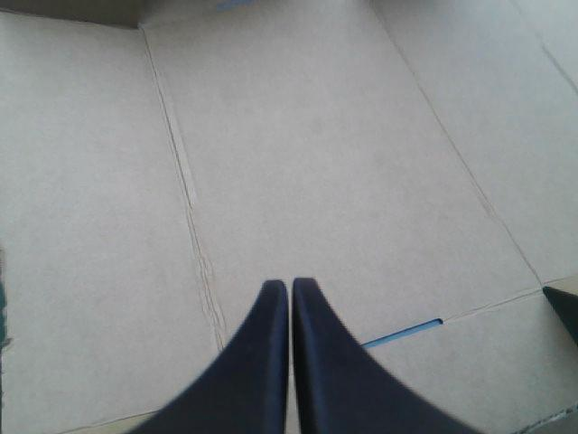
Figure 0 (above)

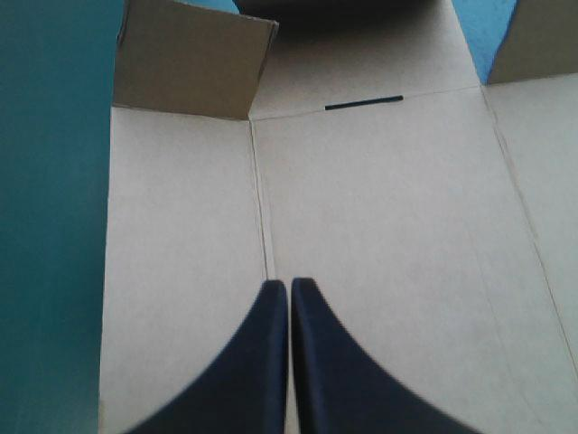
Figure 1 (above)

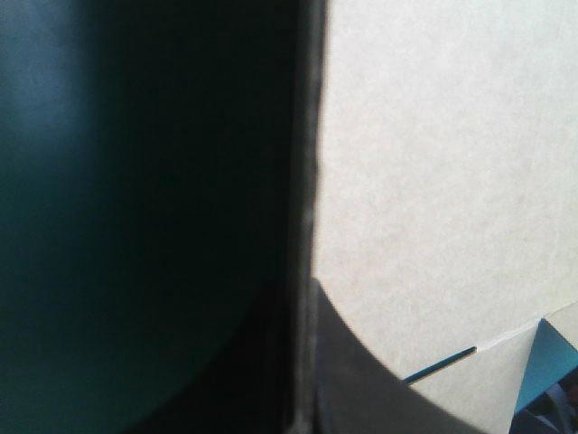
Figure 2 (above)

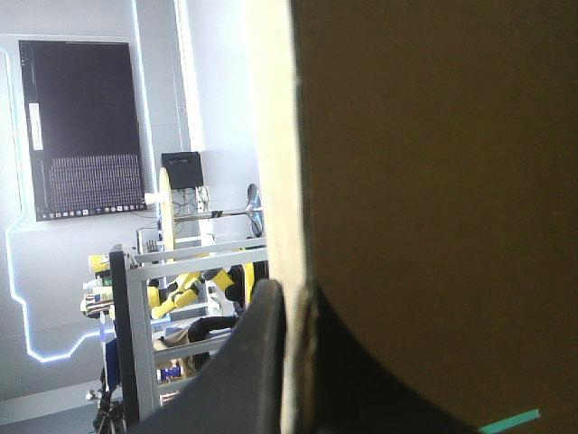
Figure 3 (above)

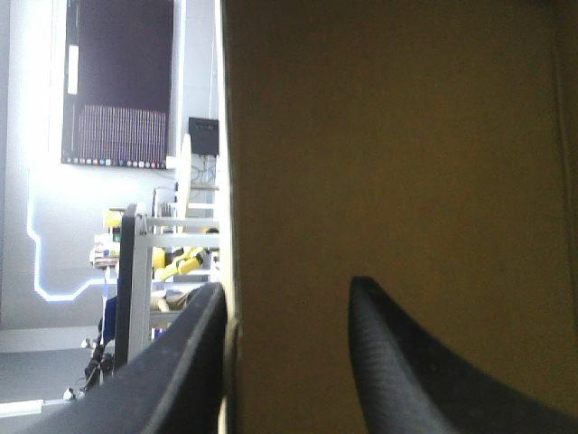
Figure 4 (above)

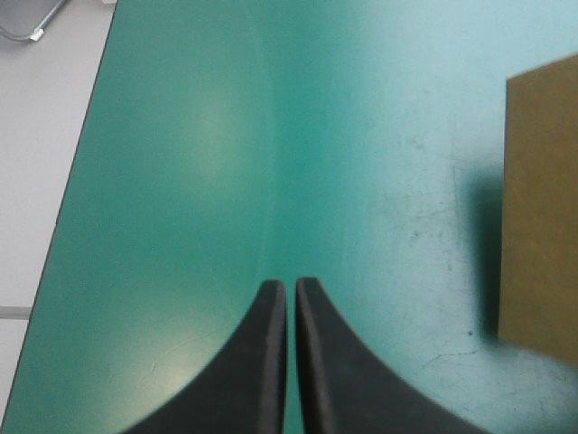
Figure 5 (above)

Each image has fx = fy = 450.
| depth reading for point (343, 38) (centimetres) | 39 |
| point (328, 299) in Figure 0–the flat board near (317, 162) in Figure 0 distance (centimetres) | 10 |
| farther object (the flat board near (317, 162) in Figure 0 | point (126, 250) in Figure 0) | flat board near (317, 162) in Figure 0 |
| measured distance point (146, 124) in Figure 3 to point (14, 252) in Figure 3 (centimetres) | 177 |
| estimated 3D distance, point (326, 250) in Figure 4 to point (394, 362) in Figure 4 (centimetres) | 8 |
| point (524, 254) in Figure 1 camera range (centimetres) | 31 |
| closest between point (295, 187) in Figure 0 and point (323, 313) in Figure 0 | point (323, 313) in Figure 0 |
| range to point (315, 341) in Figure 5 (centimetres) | 9 |
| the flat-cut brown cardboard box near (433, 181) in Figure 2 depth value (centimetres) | 18 |
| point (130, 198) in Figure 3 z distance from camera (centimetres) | 469 |
